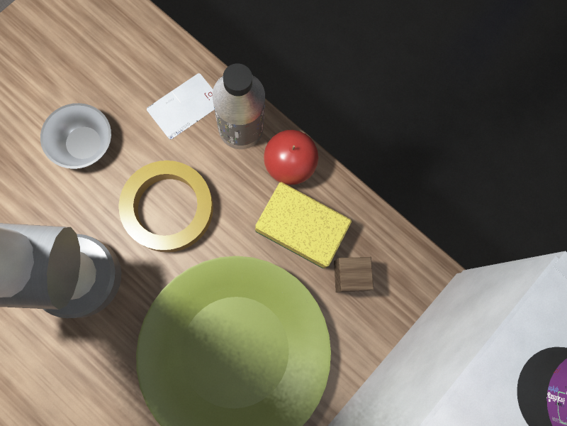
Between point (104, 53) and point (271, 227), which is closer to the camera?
point (271, 227)

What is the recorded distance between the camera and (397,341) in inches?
22.96

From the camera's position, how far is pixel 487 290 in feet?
1.556

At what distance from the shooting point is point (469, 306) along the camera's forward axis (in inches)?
18.94

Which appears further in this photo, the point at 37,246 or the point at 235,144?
the point at 235,144

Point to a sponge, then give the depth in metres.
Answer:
(302, 225), 0.571 metres

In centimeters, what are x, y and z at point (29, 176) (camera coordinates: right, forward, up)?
(-31.7, 59.5, 4.5)

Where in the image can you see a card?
(183, 106)

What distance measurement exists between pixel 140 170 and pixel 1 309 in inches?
9.02

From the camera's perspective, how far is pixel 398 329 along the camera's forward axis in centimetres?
58.6

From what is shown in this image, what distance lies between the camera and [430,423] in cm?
37.4

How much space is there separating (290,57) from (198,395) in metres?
1.110

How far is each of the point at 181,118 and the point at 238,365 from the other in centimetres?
31.8

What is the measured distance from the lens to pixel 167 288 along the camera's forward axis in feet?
1.823

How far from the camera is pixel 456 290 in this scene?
55.2 cm

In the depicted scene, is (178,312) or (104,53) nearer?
(178,312)

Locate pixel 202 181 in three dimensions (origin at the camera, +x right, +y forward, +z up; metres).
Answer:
(-0.099, 0.583, 0.039)

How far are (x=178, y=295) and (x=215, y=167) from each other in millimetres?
168

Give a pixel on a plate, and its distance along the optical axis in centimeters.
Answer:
(233,347), 56.6 centimeters

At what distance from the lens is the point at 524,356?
389 millimetres
